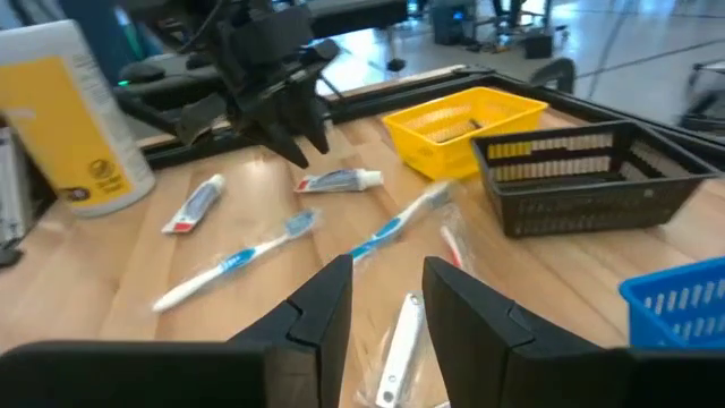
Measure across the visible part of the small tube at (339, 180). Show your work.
Actual size ≈ 9.9 cm
Opposite edges: (300, 181), (382, 179)
Apparent size = sqrt((382 - 300)^2 + (181 - 179)^2) = 82 px
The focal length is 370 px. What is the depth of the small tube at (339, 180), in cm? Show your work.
Distance = focal length * actual size / apparent size = 370 * 9.9 / 82 = 44.7 cm
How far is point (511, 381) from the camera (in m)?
0.058
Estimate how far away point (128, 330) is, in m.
0.290
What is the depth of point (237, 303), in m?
0.297
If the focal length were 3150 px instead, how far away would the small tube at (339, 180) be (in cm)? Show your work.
Distance = focal length * actual size / apparent size = 3150 * 9.9 / 82 = 380.3 cm
